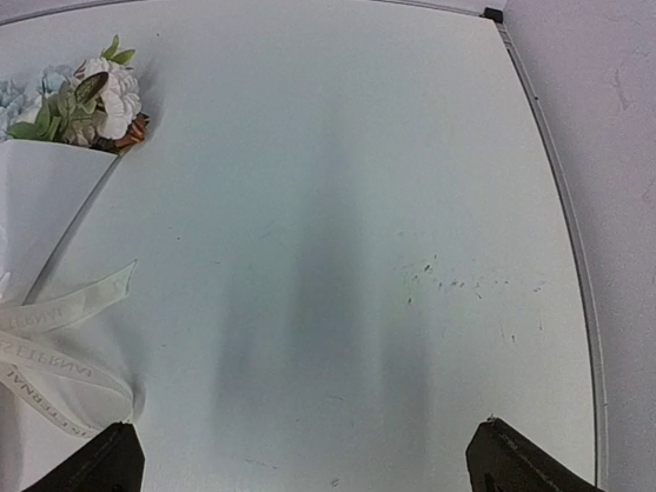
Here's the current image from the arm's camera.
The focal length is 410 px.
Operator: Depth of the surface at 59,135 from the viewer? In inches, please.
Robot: 11.0 inches
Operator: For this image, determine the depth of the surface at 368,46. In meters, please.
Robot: 0.449 meters
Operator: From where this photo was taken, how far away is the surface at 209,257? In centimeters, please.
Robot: 31.8 centimeters
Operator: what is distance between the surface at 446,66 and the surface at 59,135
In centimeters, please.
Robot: 42.3 centimeters
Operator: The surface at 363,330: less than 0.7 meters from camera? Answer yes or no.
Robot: yes
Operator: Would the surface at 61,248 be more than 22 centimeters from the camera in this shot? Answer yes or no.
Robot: yes
